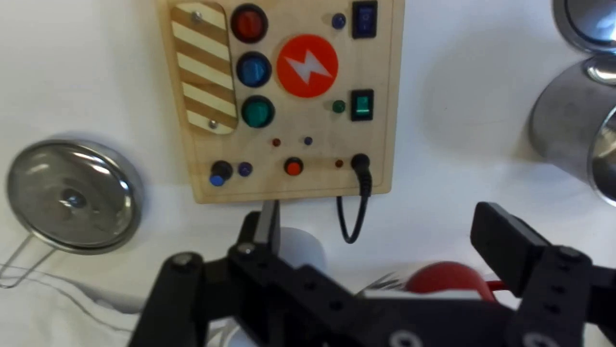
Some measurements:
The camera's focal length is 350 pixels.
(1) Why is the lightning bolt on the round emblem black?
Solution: The lightning bolt isn't black; it is white.
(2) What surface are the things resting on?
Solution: A white surface
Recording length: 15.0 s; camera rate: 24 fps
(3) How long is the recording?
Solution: 15.0 s
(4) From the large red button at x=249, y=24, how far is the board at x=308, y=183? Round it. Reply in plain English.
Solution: Best guess: 11 centimetres.
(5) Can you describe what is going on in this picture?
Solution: A wooden panel fitted with colored buttons, switches and a plugged-in black cable lies on a white surface. Shiny metal items sit on both sides of it, and a red object is partly visible near the bottom. The dark gripper reaches in from the lower edge.
